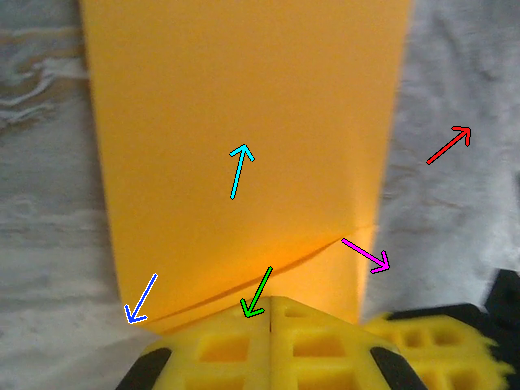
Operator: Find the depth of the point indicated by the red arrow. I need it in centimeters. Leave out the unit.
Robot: 17.3
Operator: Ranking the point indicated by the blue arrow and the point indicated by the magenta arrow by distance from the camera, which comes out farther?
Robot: point indicated by the magenta arrow
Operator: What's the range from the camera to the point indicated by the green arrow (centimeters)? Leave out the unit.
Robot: 8.1
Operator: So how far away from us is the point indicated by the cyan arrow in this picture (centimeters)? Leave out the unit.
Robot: 7.4
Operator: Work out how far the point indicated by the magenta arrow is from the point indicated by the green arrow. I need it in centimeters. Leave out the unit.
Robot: 9.6
